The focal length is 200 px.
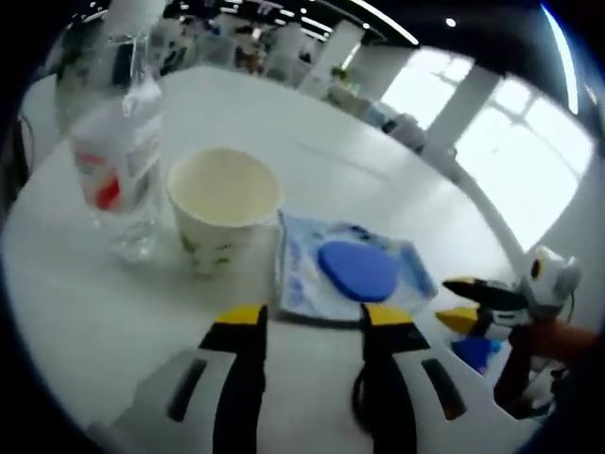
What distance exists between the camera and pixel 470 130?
1886 millimetres

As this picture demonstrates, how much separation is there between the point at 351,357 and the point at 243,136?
1.141ft

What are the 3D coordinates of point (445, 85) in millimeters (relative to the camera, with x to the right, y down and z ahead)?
(2332, -2356, 2264)

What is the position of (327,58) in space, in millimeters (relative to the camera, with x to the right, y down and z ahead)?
(440, -4248, 3921)

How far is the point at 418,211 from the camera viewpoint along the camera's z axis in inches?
17.80

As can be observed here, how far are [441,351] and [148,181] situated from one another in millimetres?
167

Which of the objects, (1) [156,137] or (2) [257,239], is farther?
(2) [257,239]

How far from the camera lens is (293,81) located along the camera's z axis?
1757 mm

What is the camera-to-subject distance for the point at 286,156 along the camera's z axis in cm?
32.6

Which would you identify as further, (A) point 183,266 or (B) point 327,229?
(B) point 327,229

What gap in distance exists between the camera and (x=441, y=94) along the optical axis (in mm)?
2371

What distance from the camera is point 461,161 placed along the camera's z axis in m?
2.044

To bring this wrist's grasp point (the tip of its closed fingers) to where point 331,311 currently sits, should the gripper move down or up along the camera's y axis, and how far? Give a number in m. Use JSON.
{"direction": "down", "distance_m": 0.027}

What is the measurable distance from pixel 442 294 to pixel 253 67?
2.420 metres

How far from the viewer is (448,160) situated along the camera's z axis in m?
1.419

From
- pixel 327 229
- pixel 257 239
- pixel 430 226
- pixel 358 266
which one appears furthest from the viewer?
pixel 430 226

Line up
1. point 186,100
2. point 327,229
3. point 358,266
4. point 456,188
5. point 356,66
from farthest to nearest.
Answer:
point 356,66, point 456,188, point 186,100, point 327,229, point 358,266

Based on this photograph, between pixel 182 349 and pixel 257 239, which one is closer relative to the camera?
pixel 182 349

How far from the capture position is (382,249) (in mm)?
261

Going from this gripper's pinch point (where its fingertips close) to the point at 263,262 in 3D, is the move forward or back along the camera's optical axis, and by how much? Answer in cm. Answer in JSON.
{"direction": "forward", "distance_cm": 5.5}

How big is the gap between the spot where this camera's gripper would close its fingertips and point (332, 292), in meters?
0.063

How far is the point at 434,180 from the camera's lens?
87.5cm

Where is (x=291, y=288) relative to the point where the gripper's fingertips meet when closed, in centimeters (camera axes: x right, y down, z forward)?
(-1.3, 0.2, 3.1)

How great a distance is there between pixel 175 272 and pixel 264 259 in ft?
0.272

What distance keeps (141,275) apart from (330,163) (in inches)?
14.16

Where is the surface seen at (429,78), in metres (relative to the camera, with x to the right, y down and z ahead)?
(2.236, -2.687, 2.551)

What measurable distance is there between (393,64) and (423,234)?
4.991 meters
